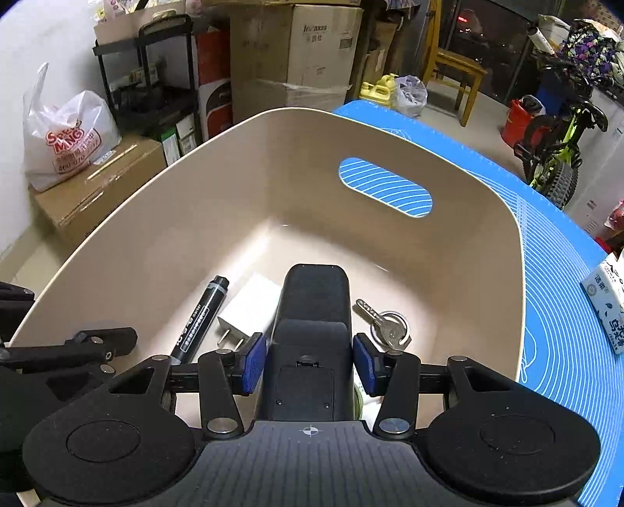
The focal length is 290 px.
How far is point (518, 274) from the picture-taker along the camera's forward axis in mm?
135

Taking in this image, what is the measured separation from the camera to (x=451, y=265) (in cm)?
22.1

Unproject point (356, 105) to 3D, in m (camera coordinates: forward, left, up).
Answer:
(0.473, -0.083, 0.316)

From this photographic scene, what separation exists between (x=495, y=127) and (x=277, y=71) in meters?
1.900

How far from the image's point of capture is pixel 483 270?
7.08 inches

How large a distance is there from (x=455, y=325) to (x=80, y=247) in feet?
0.793

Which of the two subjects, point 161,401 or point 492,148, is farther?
point 492,148

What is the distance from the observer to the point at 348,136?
8.12 inches

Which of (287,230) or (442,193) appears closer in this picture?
(442,193)

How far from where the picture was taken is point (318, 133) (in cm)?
21.1

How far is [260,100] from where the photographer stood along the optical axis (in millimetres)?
814

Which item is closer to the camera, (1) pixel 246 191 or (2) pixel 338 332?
(2) pixel 338 332

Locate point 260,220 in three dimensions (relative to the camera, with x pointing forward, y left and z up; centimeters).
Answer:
(26.6, 4.8, 5.0)

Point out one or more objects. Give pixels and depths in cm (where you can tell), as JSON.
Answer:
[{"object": "ring", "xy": [390, 328]}, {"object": "beige plastic bin", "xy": [519, 312], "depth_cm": 11.9}, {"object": "blue mat", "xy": [566, 273]}]

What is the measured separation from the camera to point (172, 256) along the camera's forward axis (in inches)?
7.16

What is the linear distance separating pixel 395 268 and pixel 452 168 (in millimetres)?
108

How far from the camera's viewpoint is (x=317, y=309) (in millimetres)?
155

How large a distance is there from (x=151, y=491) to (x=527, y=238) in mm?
454
